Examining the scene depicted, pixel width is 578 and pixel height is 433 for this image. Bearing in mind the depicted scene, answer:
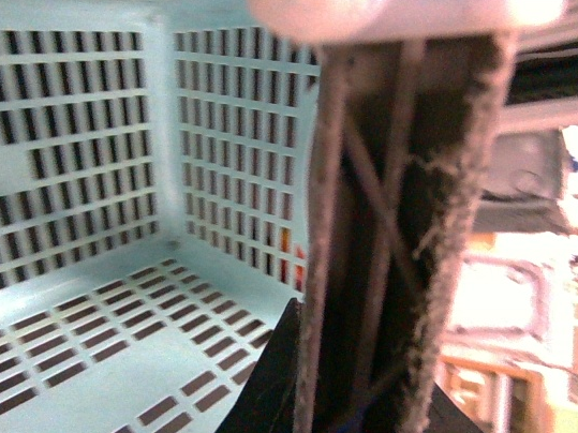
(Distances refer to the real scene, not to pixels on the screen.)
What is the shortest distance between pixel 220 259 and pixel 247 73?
0.16 meters

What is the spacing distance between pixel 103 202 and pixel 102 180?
0.02m

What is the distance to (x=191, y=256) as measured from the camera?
381 millimetres

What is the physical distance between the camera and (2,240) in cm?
29.5

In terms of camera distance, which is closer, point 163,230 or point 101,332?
point 101,332

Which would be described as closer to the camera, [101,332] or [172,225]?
[101,332]

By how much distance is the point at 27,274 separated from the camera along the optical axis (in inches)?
12.35

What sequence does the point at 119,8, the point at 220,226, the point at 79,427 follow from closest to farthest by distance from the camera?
the point at 79,427, the point at 119,8, the point at 220,226

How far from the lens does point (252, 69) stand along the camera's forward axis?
28.9cm

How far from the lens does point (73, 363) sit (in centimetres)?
27.6

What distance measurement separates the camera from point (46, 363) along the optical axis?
275 mm

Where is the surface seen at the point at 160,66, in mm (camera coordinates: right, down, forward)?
(-102, -119, 339)

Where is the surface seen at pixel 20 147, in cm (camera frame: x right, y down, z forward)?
(-18.1, -4.7, 28.6)

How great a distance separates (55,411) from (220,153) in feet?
0.67

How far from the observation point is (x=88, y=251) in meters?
0.34

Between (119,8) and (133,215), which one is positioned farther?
(133,215)

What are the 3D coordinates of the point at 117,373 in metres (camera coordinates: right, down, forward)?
(-0.110, 0.101, 0.271)

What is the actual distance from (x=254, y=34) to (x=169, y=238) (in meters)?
0.20

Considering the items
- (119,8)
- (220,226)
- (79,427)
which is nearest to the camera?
(79,427)

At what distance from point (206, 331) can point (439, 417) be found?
260 millimetres

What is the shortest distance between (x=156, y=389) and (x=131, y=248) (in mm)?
143

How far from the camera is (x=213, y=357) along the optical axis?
292 millimetres

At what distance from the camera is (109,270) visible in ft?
1.18
